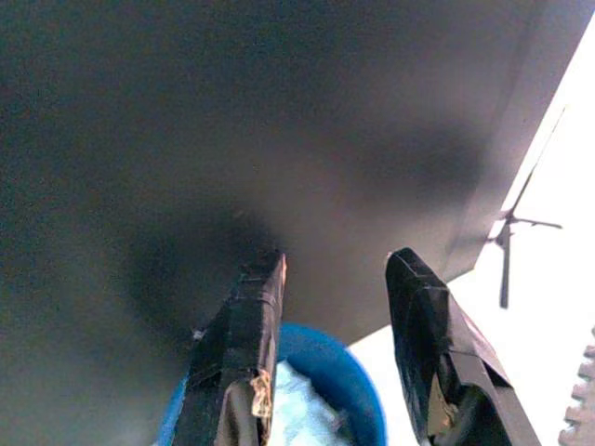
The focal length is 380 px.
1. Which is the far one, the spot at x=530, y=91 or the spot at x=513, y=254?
The spot at x=513, y=254.
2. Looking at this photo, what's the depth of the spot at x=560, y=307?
Approx. 0.837 meters.
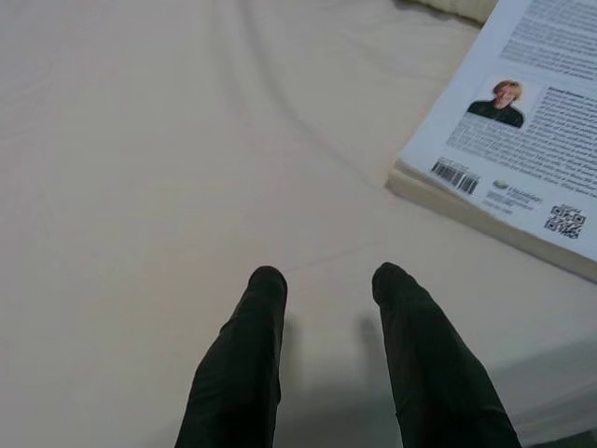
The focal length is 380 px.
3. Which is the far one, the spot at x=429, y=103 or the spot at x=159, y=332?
The spot at x=429, y=103.
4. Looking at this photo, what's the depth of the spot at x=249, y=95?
Approx. 0.261 meters.
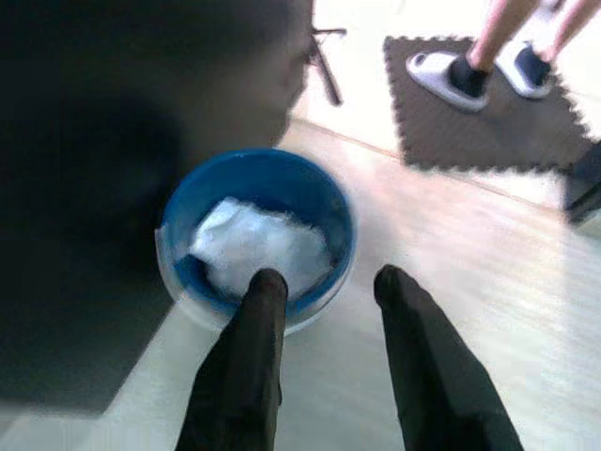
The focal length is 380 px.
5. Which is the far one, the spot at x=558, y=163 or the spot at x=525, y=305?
The spot at x=558, y=163.
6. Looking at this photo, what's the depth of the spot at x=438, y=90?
Approx. 1.062 meters.
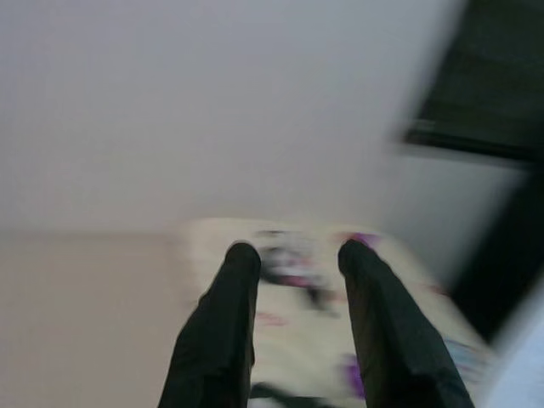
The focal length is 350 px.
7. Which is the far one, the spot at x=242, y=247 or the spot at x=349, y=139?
The spot at x=349, y=139.
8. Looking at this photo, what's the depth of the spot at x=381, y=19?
Approx. 0.797 meters.
